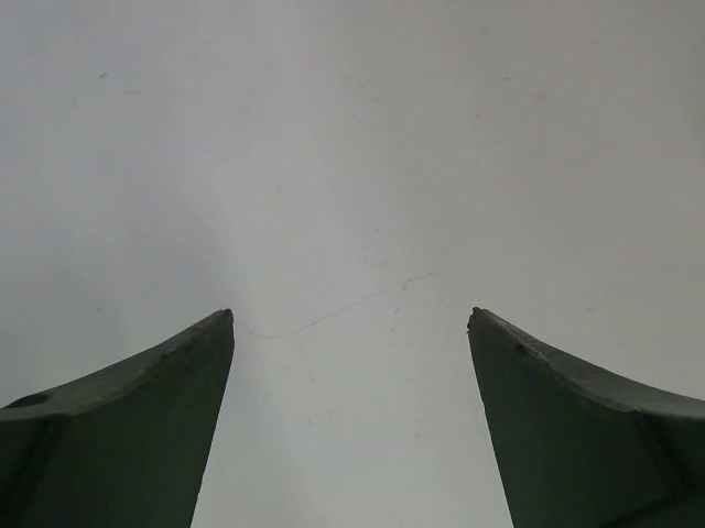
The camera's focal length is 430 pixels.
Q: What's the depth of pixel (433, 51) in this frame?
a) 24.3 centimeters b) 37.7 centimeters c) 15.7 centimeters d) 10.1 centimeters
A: b
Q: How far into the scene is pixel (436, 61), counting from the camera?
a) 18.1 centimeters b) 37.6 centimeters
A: b
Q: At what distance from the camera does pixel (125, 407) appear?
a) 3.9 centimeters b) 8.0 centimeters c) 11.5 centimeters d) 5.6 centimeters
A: b
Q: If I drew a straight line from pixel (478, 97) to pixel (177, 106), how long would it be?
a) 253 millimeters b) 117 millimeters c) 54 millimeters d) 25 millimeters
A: a
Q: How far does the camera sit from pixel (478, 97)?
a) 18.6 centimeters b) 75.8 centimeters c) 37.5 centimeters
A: c
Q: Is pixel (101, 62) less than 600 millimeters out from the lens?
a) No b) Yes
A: b
